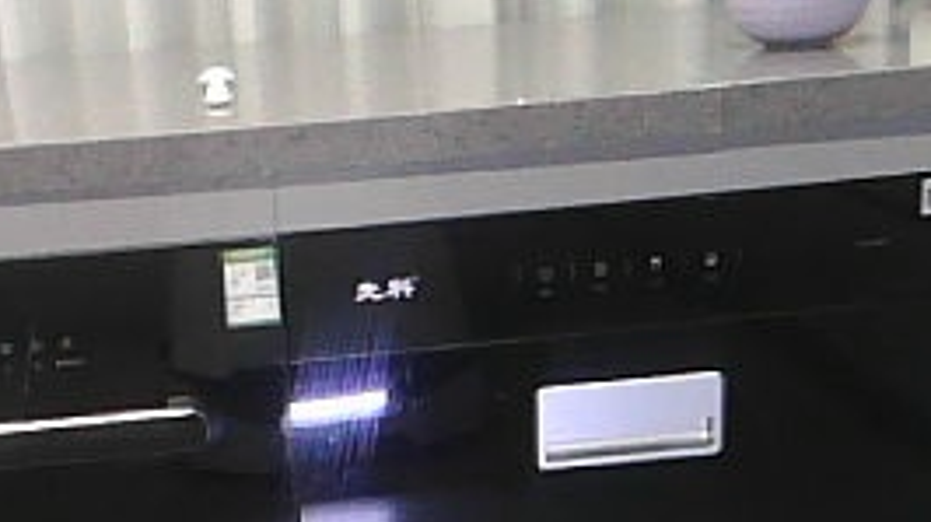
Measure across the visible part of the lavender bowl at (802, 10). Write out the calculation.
Actual size ~ 11.2 cm
Opposite edges: (729, 10), (862, 10)
Size in pixels = 862 - 729 = 133 px
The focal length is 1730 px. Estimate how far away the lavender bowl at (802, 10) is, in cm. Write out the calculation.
Depth = focal length * actual size / size in pixels = 1730 * 11.2 / 133 = 145.7 cm
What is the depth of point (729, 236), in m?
1.441
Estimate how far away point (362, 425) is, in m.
1.468
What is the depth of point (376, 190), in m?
1.396
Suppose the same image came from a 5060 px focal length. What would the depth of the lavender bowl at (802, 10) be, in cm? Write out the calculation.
Depth = focal length * actual size / size in pixels = 5060 * 11.2 / 133 = 426.1 cm
